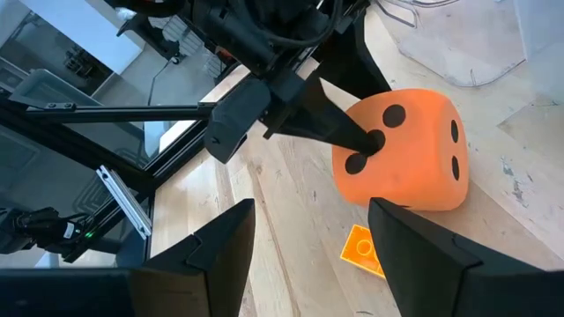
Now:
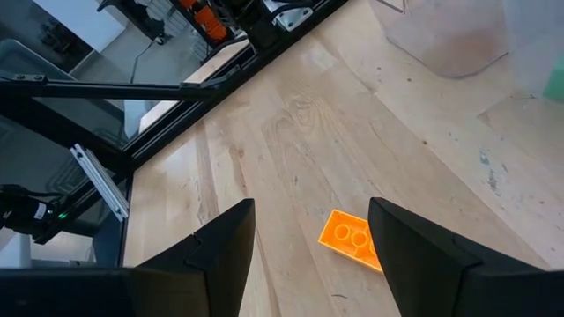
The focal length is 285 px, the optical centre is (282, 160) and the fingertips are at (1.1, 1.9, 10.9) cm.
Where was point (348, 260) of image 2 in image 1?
[372, 276]
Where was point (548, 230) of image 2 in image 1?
out of view
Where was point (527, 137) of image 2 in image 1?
[552, 146]
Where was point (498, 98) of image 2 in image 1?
[518, 106]
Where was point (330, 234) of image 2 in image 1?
[352, 250]
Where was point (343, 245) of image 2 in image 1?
[365, 260]
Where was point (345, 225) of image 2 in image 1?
[366, 241]
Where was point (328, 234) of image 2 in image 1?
[350, 250]
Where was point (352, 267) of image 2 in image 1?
[376, 283]
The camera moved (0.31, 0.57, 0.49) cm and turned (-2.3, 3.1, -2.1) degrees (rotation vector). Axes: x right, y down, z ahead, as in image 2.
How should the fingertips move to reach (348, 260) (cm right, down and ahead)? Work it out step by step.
Match in image 1: (372, 276)
Lens distortion: small
Corrected for the turn = (372, 276) rotated by (2.3, -3.1, 2.1) degrees = (350, 264)
Disparity in y = 264 - 260 = 4 px, too small to triangulate
Depth ≈ 24.2 cm
Right of the camera = (x - centre x) * depth / focal length = (348 - 282) * 24.2 / 285 = 5.6 cm
Down from the camera = (y - centre y) * depth / focal length = (260 - 160) * 24.2 / 285 = 8.5 cm
From the fingertips = (right, down, depth) - fingertips = (5.6, 8.5, 24.2) - (1.1, 1.9, 10.9) = (4.5, 6.6, 13.3) cm
If I closed now, would that point be between the fingertips? no
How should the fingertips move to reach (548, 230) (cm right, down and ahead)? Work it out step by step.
Match in image 1: out of view, so can't triangulate
Depth ≈ 18.2 cm
Right of the camera ≈ 17.2 cm
Down from the camera ≈ 4.5 cm
From the fingertips = (right, down, depth) - fingertips = (17.2, 4.5, 18.2) - (1.1, 1.9, 10.9) = (16.1, 2.6, 7.3) cm
If I closed now, would that point be between the fingertips? no
